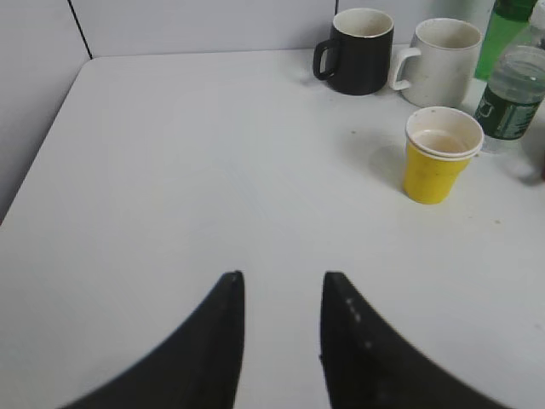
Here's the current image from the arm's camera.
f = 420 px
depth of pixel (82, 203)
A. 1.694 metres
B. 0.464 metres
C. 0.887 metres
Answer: B. 0.464 metres
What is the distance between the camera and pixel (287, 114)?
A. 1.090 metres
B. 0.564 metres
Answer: B. 0.564 metres
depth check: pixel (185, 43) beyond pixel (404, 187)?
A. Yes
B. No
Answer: A. Yes
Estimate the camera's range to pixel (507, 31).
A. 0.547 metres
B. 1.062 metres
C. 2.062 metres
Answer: A. 0.547 metres
